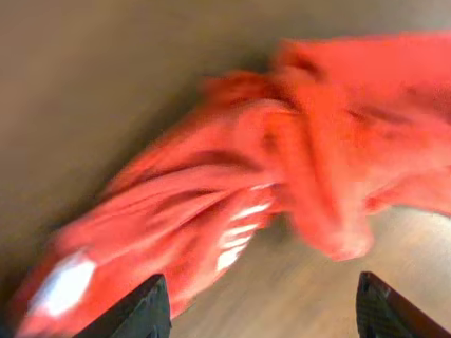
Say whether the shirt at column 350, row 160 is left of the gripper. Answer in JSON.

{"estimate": false}

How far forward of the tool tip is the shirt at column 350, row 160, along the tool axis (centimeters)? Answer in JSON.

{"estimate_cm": 18}

